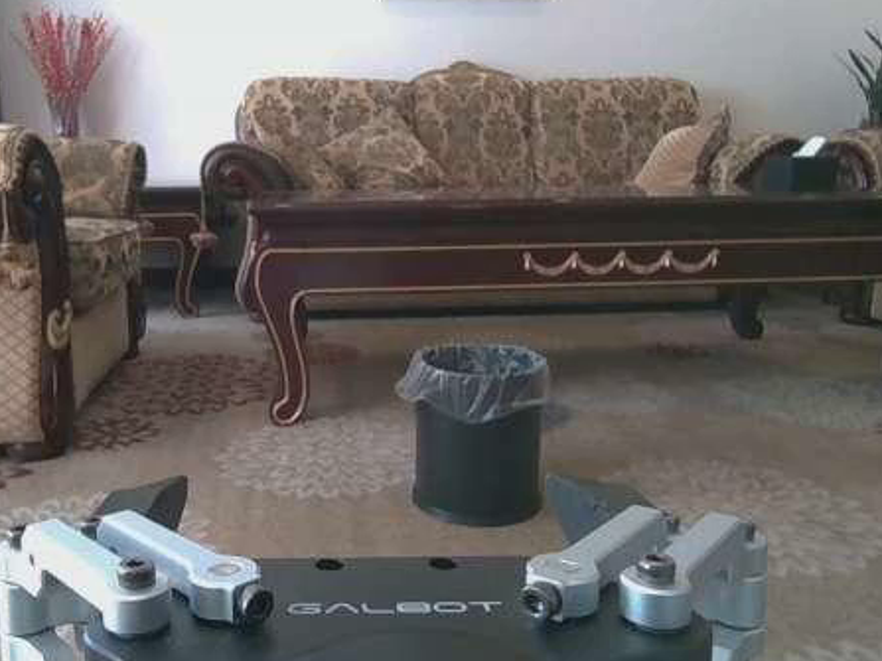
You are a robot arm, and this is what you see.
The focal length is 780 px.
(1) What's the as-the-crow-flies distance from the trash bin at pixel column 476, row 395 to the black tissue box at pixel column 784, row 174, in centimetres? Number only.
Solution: 125.1
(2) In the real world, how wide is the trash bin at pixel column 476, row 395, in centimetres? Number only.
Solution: 20.1
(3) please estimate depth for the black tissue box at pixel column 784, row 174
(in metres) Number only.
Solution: 1.940
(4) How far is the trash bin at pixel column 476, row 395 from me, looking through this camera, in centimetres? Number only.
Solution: 122.9
